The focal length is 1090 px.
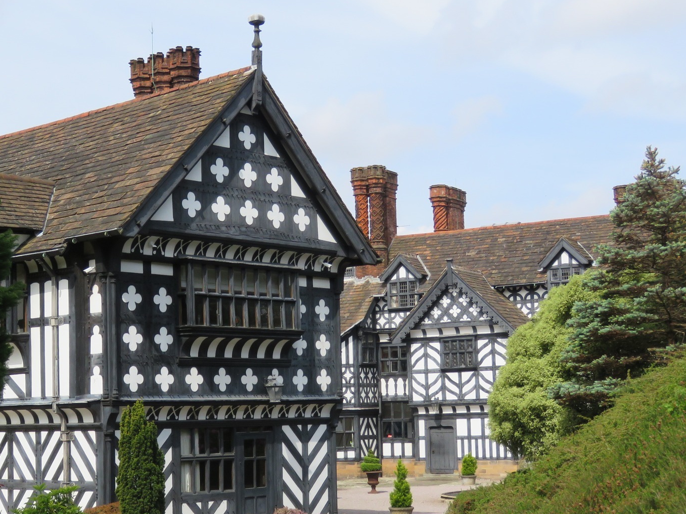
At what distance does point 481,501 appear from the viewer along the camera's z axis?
1239 cm

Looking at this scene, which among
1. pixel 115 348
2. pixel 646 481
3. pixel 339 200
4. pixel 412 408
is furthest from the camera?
pixel 412 408

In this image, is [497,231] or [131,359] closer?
[131,359]

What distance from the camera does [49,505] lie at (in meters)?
14.4

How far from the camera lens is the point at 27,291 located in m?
20.5

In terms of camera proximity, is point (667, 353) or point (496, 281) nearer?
point (667, 353)

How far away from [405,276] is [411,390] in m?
5.49

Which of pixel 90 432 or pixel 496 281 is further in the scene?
pixel 496 281

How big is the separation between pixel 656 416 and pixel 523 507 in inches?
61.5

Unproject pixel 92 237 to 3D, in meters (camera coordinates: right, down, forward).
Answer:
(-4.47, -0.34, 19.18)

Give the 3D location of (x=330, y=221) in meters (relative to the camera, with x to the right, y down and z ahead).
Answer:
(-0.26, -0.76, 23.34)

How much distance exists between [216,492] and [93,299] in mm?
4503

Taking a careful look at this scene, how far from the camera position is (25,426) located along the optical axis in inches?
815

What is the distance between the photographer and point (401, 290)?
47396mm

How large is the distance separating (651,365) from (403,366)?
2912 centimetres

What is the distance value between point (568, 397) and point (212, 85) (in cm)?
999

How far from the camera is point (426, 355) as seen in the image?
4437 centimetres

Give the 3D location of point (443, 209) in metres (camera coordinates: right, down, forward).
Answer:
(5.06, -2.37, 55.40)

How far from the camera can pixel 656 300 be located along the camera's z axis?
22313 mm

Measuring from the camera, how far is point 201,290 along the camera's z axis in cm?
2054

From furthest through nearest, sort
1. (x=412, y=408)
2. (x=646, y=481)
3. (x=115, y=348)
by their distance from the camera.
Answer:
1. (x=412, y=408)
2. (x=115, y=348)
3. (x=646, y=481)

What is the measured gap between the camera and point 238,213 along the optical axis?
70.1 ft

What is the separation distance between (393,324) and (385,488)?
31.5 ft
